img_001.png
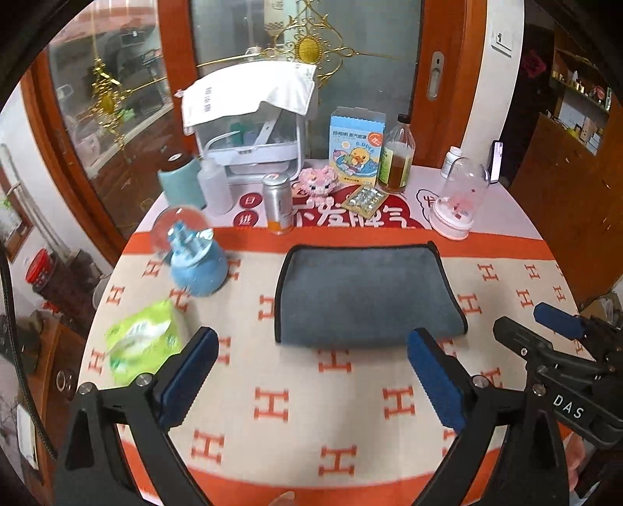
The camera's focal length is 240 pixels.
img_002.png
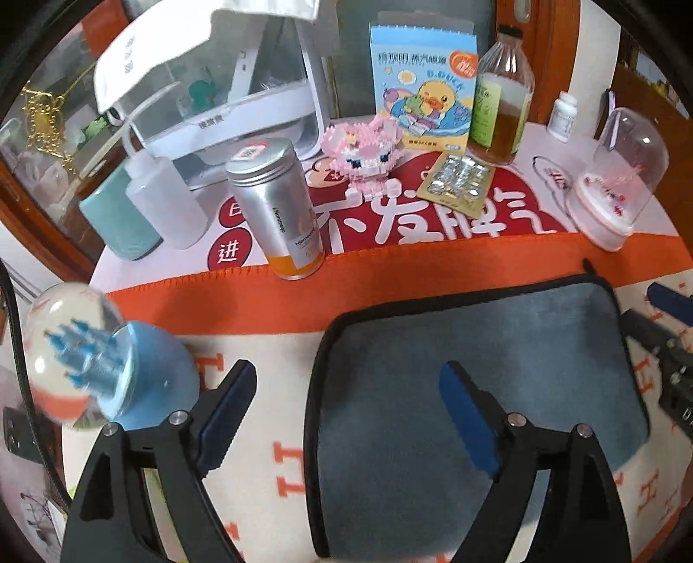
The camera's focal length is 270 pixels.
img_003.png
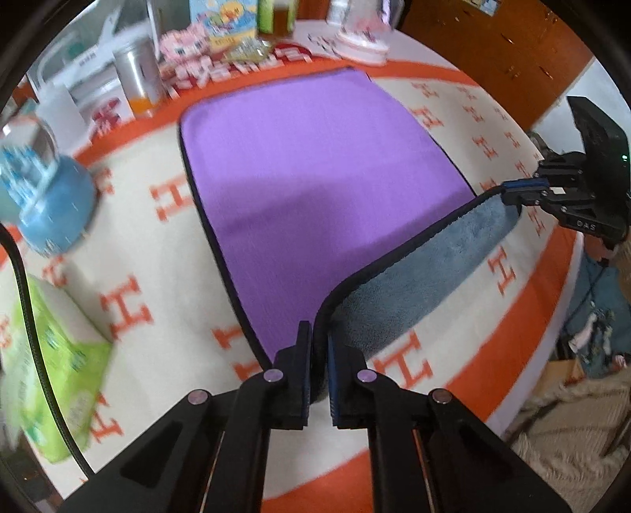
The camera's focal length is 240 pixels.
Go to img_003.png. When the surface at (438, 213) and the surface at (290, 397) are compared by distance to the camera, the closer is the surface at (290, 397).
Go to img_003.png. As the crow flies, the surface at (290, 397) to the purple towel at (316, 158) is 205 millimeters.
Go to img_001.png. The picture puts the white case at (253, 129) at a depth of 478 millimeters.
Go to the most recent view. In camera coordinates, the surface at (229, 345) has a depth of 160 millimeters.
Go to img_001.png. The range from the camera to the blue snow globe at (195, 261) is 330 millimeters.
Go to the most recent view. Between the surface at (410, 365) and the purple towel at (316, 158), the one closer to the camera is the surface at (410, 365).
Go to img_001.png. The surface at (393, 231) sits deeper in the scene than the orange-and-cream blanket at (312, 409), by 195 millimeters.
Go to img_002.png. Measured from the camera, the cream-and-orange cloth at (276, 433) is 172 millimeters away.
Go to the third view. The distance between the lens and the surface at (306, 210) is 196 millimeters.
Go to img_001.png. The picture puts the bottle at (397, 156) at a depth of 470 millimeters.
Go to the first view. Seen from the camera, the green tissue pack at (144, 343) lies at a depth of 259 millimeters.
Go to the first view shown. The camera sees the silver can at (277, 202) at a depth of 409 millimeters.
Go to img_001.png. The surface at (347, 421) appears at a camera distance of 261 millimeters.
